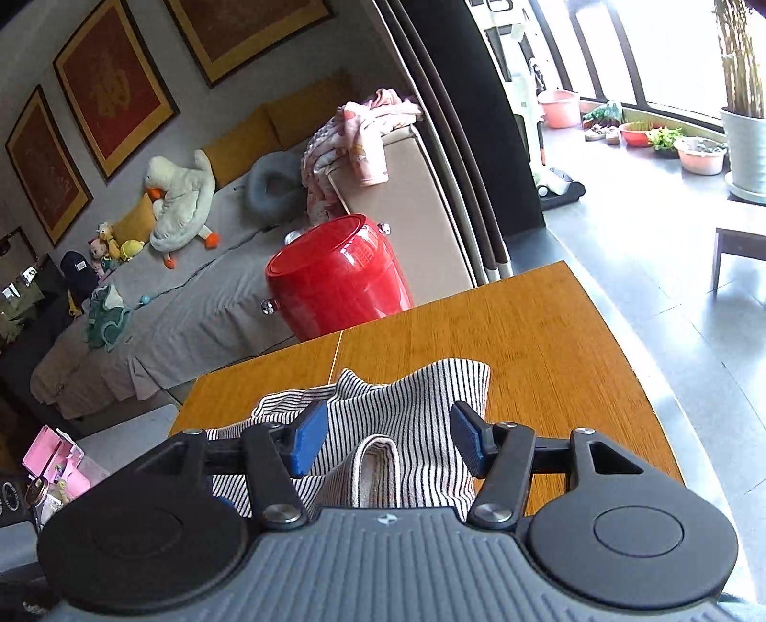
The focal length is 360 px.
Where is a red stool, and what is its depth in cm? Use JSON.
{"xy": [339, 277], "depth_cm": 61.0}
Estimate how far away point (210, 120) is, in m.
1.397
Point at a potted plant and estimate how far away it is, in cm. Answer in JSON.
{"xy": [663, 139], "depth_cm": 145.5}
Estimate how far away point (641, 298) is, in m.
0.914
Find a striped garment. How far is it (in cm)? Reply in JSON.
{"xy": [389, 452], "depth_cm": 21.0}
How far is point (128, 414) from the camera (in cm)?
137.2
